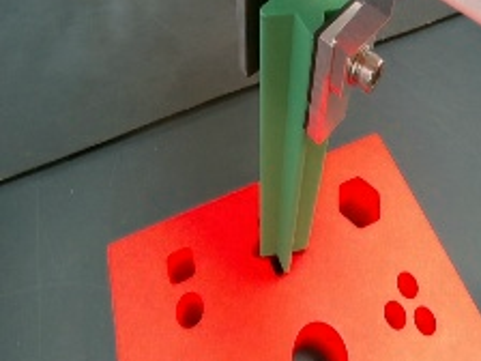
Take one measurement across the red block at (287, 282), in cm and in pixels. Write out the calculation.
Real size ≈ 24.2 cm
Opposite edges: (112, 282), (460, 282)
Size in pixels = 460 - 112 = 348 px
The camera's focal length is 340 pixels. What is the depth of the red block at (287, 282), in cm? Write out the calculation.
Distance = focal length · real size / size in pixels = 340 · 24.2 / 348 = 23.6 cm
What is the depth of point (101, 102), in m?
0.328
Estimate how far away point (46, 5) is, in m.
0.302
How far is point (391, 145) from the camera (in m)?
0.356
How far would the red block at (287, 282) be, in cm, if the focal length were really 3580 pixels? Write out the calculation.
Distance = focal length · real size / size in pixels = 3580 · 24.2 / 348 = 249.0 cm
